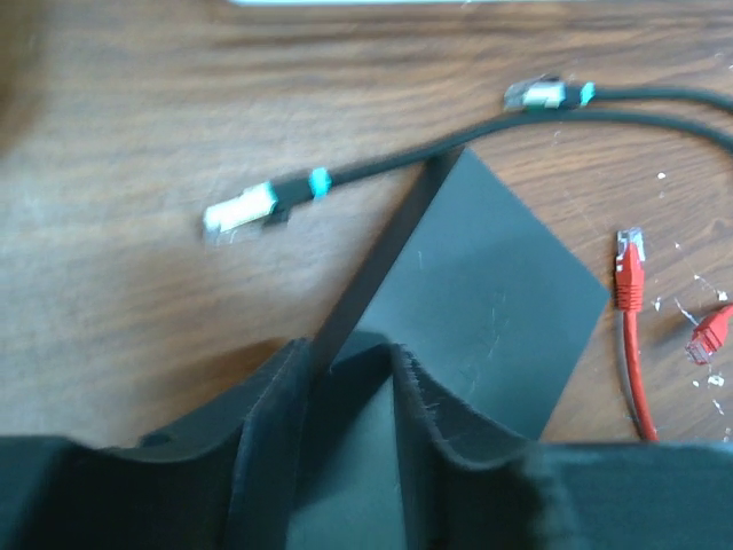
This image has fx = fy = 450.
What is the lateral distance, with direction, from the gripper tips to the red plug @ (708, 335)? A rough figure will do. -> 20 centimeters right to line up with the red plug @ (708, 335).
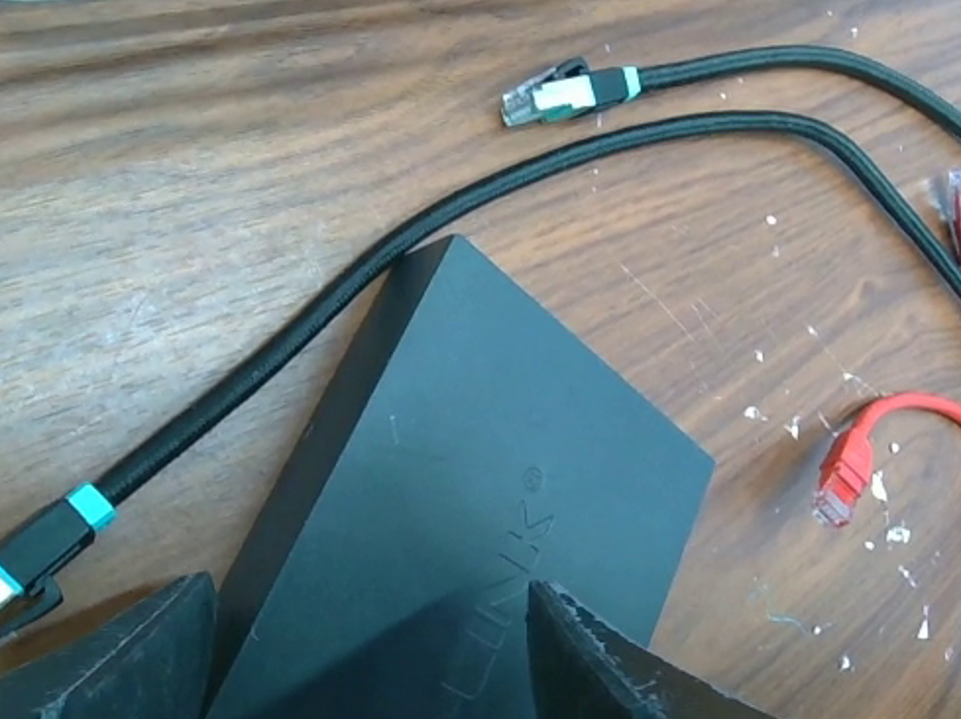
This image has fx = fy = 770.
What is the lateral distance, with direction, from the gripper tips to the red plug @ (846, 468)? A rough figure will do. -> 16 centimeters right to line up with the red plug @ (846, 468).
